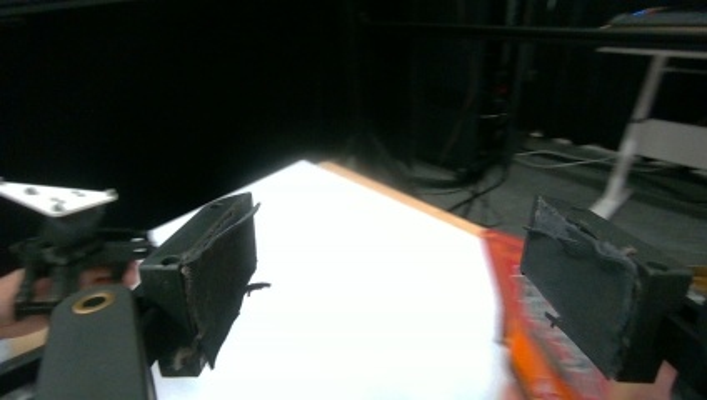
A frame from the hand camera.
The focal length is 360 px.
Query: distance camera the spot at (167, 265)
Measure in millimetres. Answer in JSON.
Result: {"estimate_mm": 67}
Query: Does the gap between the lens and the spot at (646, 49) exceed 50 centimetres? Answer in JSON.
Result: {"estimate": true}
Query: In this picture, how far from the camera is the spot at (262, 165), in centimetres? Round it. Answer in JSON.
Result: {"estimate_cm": 155}
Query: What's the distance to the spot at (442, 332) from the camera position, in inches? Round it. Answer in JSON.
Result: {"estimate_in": 16}
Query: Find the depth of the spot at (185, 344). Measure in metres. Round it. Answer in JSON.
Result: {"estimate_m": 0.07}
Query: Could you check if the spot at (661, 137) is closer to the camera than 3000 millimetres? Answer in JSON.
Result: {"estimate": true}
